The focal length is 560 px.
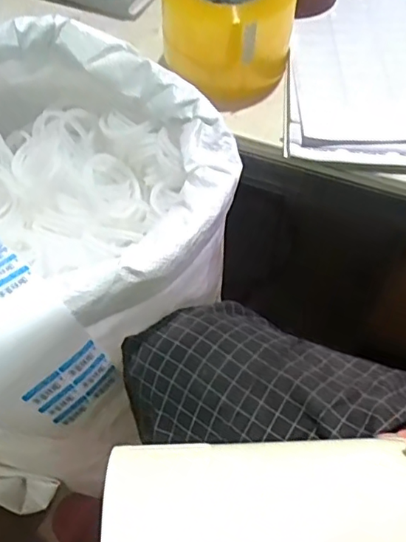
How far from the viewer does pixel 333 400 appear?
0.43 metres

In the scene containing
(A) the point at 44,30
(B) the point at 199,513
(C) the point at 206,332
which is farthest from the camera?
(A) the point at 44,30

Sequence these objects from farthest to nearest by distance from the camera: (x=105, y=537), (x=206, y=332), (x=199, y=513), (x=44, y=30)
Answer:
(x=44, y=30) > (x=206, y=332) > (x=199, y=513) > (x=105, y=537)

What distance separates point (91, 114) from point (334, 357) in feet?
1.16

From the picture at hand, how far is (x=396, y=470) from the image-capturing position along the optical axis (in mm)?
316

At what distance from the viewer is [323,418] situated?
1.372 feet

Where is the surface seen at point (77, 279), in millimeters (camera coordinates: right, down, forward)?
(-99, 7, 437)

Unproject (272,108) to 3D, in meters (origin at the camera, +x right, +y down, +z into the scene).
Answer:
(0.074, -0.173, 0.608)

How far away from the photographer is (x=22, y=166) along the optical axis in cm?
57.2

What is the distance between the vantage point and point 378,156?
1.825 ft

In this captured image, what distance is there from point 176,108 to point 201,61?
103mm

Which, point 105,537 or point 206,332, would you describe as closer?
point 105,537

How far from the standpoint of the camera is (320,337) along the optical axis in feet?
3.67

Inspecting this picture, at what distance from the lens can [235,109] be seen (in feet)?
2.03

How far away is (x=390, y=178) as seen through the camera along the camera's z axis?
1.827ft

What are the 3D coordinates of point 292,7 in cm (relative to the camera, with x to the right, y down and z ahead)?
(9.4, -27.8, 60.8)

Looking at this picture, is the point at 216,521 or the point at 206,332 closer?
the point at 216,521

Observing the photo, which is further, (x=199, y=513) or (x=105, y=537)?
(x=199, y=513)

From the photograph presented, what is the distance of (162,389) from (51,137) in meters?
0.28

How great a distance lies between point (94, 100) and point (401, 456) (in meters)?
0.46

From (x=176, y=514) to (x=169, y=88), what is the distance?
0.38m

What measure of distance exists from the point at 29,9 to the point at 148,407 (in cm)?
56.7

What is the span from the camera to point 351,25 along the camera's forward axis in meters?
0.69
